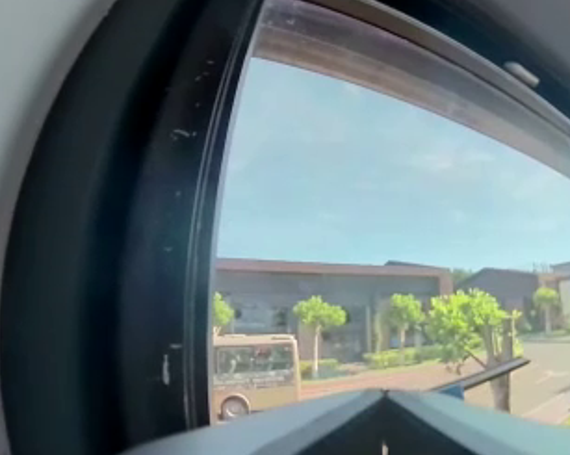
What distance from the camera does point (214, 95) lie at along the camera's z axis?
168 millimetres

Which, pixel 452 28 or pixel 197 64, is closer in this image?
pixel 197 64

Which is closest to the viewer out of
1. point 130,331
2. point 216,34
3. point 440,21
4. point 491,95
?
point 130,331

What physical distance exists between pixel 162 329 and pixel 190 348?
0.015m

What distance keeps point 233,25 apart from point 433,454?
26.6 centimetres

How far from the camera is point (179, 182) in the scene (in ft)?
0.481

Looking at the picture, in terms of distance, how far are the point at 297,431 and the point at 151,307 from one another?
0.296ft

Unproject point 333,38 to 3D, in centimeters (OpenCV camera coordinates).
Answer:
(5.2, -26.7, 35.9)

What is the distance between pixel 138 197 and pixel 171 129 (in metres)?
0.041

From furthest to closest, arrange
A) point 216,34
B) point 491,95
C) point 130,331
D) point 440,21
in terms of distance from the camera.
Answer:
point 491,95 → point 440,21 → point 216,34 → point 130,331

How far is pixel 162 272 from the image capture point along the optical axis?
0.134 meters

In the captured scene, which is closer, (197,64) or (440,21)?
(197,64)

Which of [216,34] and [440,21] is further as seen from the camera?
[440,21]

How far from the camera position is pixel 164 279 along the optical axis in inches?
5.25

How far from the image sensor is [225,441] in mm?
68

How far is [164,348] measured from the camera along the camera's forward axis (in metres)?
0.126

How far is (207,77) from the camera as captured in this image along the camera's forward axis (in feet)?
0.555

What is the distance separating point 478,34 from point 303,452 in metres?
0.450

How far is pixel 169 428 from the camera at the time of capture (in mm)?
116

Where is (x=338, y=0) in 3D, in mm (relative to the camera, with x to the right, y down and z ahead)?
(51, -308, 328)

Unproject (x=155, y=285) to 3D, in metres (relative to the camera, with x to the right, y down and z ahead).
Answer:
(-0.062, 0.025, 0.132)

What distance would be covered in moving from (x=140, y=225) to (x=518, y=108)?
64.3 cm

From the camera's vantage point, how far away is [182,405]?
0.395 ft
